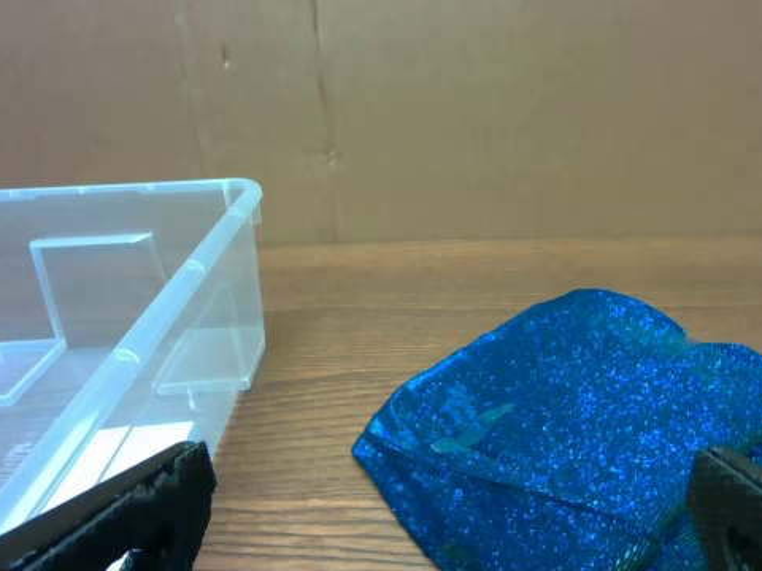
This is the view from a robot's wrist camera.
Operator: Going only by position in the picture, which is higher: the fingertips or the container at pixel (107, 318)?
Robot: the container at pixel (107, 318)
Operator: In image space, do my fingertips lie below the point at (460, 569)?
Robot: no
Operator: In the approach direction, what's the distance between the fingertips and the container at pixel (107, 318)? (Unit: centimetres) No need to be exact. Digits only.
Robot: 30
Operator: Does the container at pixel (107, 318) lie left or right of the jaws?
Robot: left
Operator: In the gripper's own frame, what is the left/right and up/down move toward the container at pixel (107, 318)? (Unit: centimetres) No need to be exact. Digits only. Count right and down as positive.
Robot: [-29, 13]
